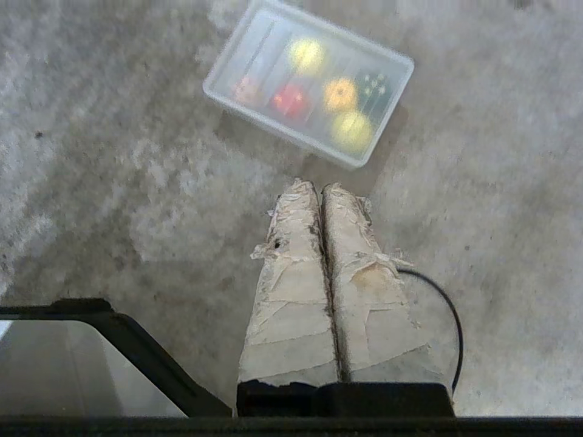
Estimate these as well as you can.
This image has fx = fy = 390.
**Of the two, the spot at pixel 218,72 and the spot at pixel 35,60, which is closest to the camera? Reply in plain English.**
I'd say the spot at pixel 218,72.

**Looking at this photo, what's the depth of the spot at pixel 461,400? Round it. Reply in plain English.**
About 57 cm.

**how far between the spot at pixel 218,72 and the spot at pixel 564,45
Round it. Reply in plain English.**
Estimated: 56 cm.

